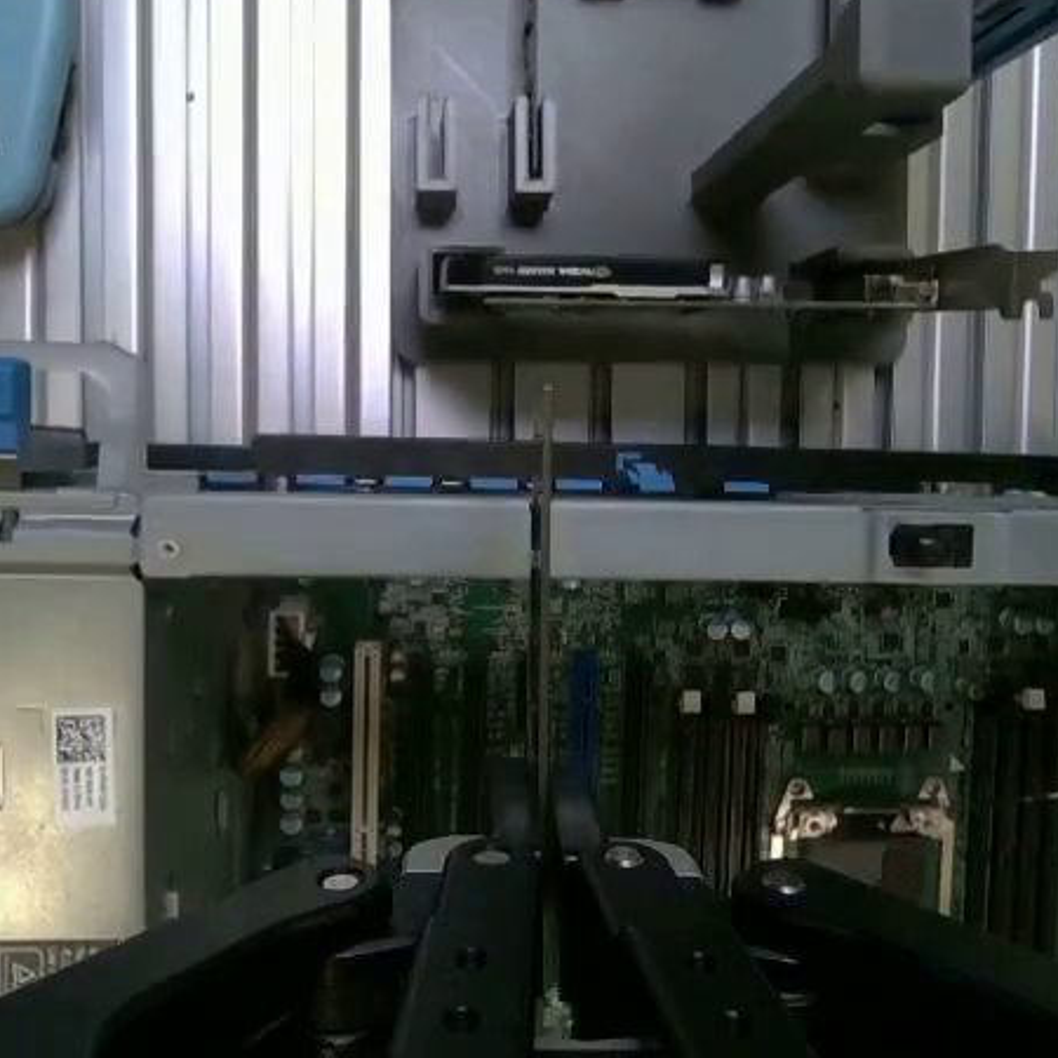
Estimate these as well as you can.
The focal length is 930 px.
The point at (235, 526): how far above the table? 6.6 inches.
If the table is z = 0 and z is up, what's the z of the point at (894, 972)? 11.1 inches.
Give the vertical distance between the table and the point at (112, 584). 6.4 inches.
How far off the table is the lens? 14.4 inches.
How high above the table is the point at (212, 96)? 0.0 inches.
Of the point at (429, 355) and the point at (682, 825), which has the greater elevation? The point at (682, 825).
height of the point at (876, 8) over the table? 5.6 inches.
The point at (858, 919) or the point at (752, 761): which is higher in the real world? The point at (858, 919).
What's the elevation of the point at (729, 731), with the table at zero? 0.9 inches.
